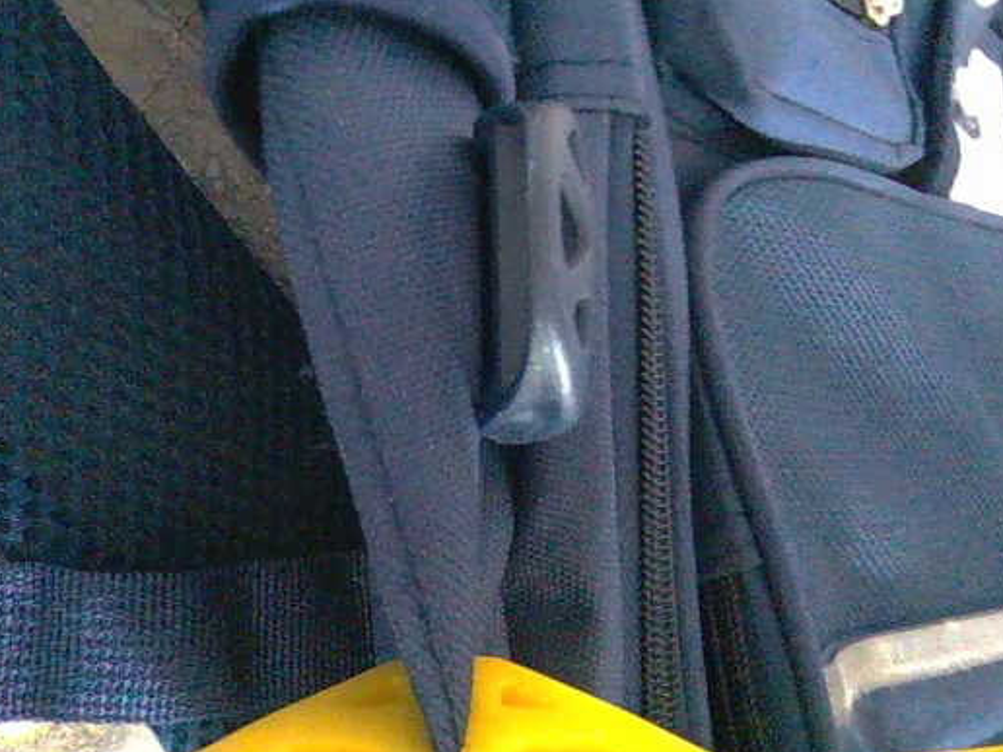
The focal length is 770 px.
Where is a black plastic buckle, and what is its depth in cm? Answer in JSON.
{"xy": [543, 224], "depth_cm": 8.0}
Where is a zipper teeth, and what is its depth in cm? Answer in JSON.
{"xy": [659, 591], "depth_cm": 10.7}
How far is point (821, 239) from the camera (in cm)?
15.2
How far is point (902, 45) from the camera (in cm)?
19.2
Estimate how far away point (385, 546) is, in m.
0.072
